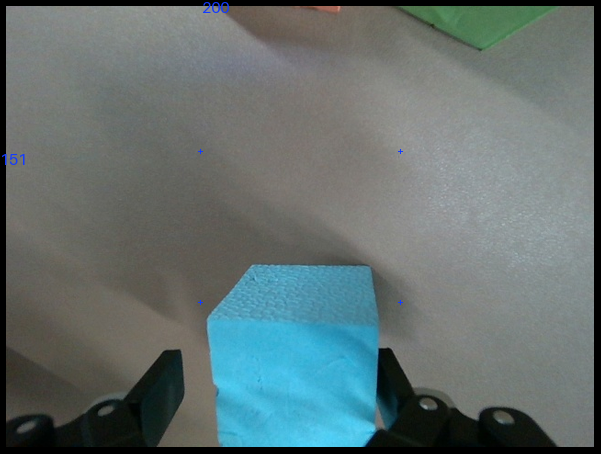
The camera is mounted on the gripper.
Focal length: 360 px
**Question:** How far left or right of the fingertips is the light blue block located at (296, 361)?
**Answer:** Right: 0.8cm.

